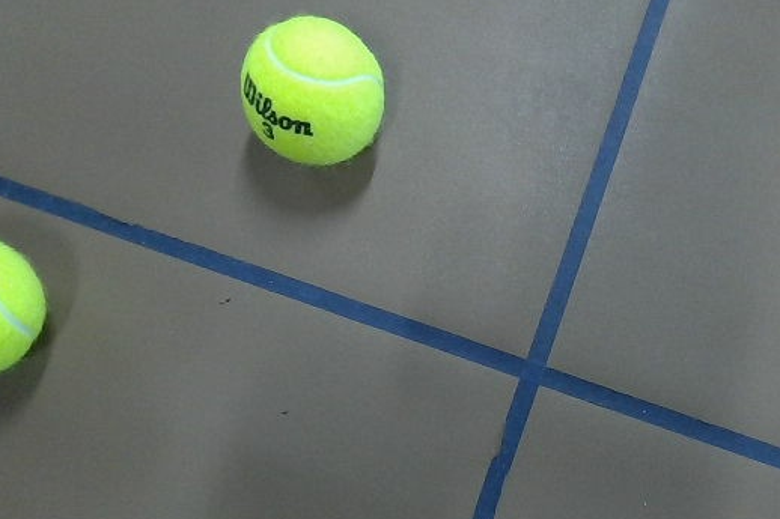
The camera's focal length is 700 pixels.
3 centimeters wide hole, the ball seen at (x=310, y=72) pass or not
Answer:
no
